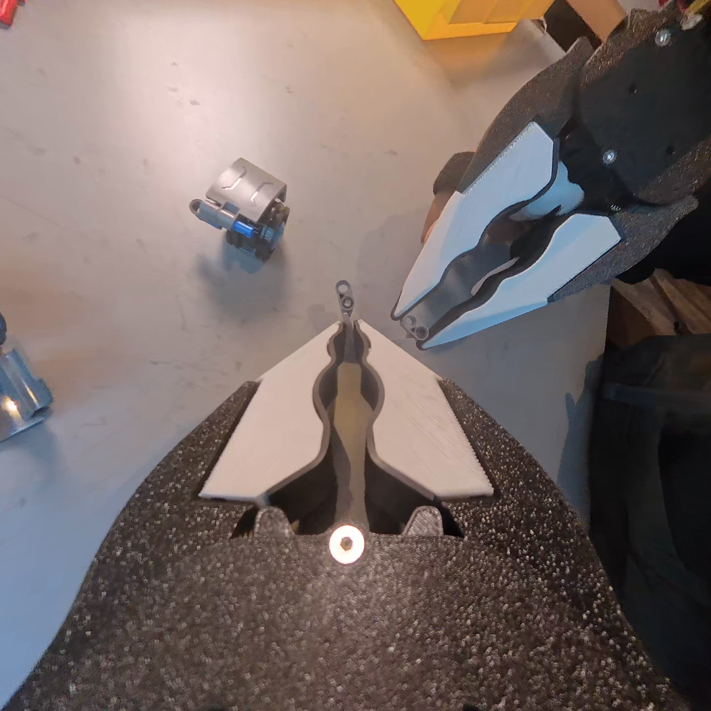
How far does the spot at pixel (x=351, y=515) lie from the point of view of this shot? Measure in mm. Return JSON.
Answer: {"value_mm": 147}
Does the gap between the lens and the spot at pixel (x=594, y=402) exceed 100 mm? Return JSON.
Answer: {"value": true}
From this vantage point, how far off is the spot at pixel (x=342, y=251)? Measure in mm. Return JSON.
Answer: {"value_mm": 189}
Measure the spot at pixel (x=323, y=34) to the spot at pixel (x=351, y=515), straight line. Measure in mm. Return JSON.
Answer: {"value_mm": 346}
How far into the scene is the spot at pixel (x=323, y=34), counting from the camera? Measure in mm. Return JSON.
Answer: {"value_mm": 236}
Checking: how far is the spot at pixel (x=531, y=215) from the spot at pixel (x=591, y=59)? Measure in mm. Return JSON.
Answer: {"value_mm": 61}
